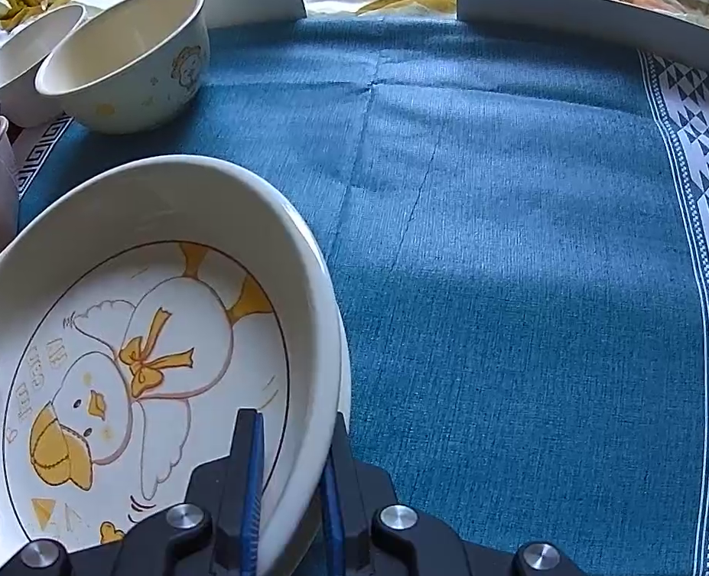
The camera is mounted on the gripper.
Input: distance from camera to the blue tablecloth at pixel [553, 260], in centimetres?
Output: 18.5 cm.
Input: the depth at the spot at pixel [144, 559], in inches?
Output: About 2.4 in from the camera.
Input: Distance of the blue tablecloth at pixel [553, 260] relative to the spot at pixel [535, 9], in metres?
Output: 0.177 m or so.
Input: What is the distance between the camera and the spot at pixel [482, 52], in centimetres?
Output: The depth is 25.0 cm.
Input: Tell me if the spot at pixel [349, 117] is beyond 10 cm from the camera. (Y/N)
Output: Y
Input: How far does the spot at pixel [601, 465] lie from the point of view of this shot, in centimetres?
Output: The spot at pixel [601, 465] sits about 14.5 cm away.
